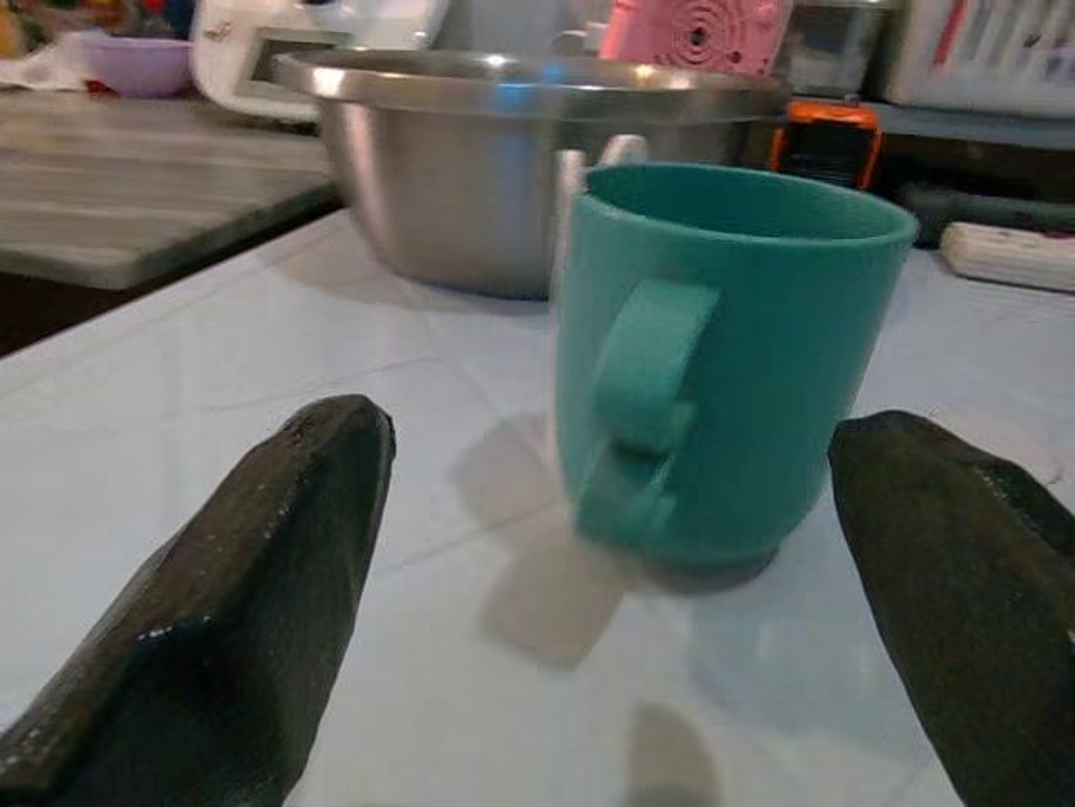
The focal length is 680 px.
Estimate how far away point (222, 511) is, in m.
0.068
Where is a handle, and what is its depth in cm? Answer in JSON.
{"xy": [647, 412], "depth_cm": 12.5}
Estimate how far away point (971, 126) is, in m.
0.513
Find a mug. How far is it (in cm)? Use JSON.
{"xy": [723, 295], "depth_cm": 13.3}
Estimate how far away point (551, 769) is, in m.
0.133
